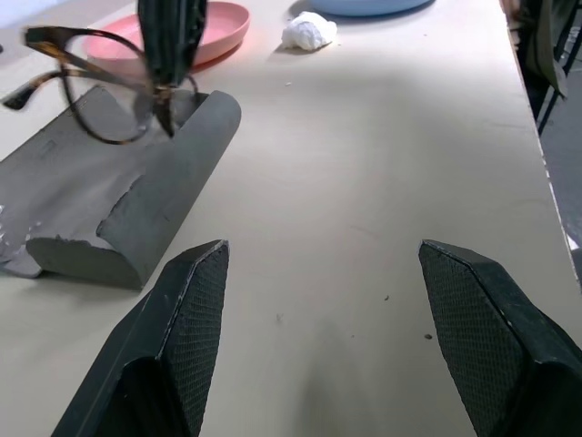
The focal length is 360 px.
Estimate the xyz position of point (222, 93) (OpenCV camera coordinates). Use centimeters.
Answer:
(-5.0, -9.3, 26.1)

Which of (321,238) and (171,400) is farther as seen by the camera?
(321,238)

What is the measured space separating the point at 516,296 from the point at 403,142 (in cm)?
19.5

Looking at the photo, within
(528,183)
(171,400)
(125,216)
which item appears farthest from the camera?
(528,183)

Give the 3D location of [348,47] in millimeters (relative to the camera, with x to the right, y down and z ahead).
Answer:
(62, -187, 387)

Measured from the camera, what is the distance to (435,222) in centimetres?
19.2

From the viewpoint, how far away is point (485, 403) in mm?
68

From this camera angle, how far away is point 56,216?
223 millimetres

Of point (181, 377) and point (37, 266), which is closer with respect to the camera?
point (181, 377)

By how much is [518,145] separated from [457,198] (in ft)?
0.244

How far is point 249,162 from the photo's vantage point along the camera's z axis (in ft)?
0.827

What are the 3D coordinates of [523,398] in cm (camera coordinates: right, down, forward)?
(3.9, 3.0, 6.0)

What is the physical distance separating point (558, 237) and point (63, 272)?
25.7 centimetres

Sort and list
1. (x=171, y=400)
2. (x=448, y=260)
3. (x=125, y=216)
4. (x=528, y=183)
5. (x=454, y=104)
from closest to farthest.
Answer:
(x=171, y=400)
(x=448, y=260)
(x=125, y=216)
(x=528, y=183)
(x=454, y=104)

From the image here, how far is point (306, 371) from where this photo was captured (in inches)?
5.57

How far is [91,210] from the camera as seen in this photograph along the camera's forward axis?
0.761ft

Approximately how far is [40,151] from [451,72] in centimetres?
32.9

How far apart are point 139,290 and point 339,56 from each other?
1.006 feet

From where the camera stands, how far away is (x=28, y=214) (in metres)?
0.211

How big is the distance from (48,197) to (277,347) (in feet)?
0.589

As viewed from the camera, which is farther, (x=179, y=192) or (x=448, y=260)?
(x=179, y=192)

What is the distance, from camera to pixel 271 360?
14.6 centimetres

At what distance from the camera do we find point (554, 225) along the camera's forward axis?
0.185 meters
